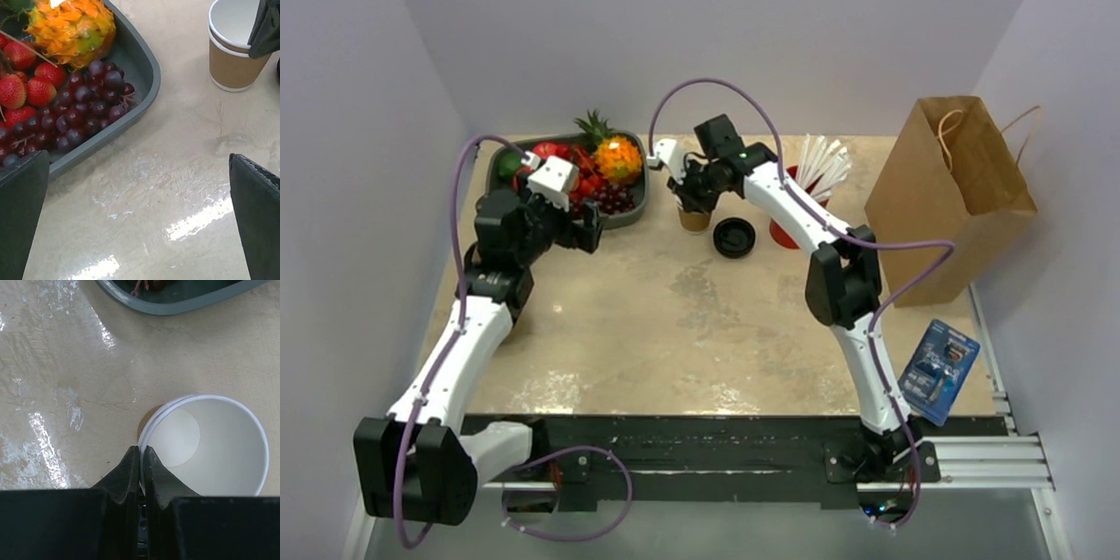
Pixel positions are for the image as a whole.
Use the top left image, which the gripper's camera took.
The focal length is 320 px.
How far does the hand need to go straight ahead to be even with the cup at pixel (235, 45)? Answer in inches. Answer: 7.6
How far is the cup at pixel (235, 45) displaced sideways from the gripper fingers? Answer in inches. Use signs: + is right. Answer: +3.7
